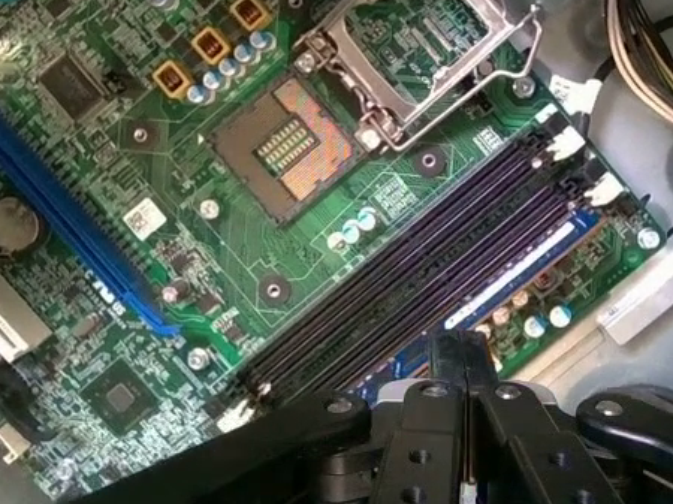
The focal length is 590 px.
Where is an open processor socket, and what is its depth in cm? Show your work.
Position in the image: (298, 145)
Edge pixels: (250, 107), (322, 191)
Size in pixels = √((322 − 250)² + (191 − 107)²) = 111 px
Real size ≈ 4.0 cm
Distance from the camera = focal length × real size ÷ size in pixels = 590 × 4.0 ÷ 111 = 21.3 cm
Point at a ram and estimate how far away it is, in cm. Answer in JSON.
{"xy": [537, 265], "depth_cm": 18.4}
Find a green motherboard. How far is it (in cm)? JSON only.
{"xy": [117, 99], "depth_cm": 21.4}
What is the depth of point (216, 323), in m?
0.219
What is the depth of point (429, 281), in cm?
21.3
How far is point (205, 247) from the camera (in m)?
0.218
